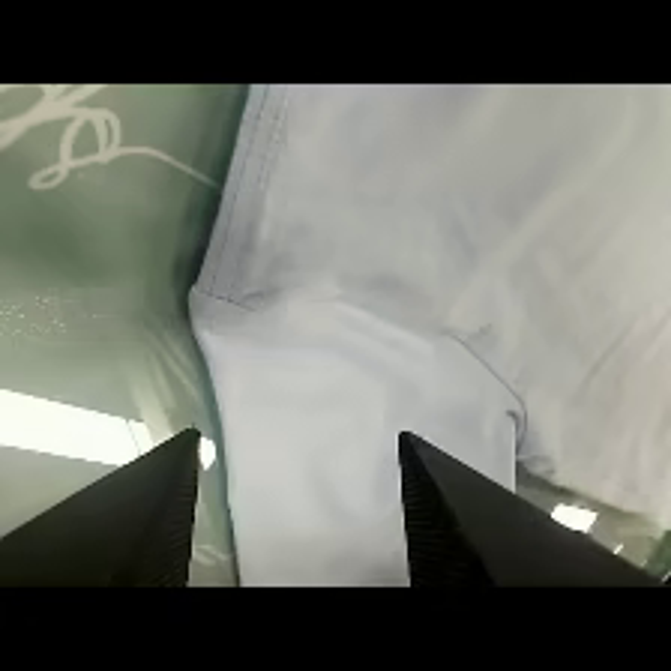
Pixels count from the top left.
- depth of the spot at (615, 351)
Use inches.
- 15.0 inches or so.
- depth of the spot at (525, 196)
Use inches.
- 10.1 inches or so.
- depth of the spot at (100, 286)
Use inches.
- 6.6 inches or so.
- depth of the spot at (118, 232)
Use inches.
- 6.4 inches or so.
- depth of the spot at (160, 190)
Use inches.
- 6.4 inches or so.
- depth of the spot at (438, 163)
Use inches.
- 8.7 inches or so.
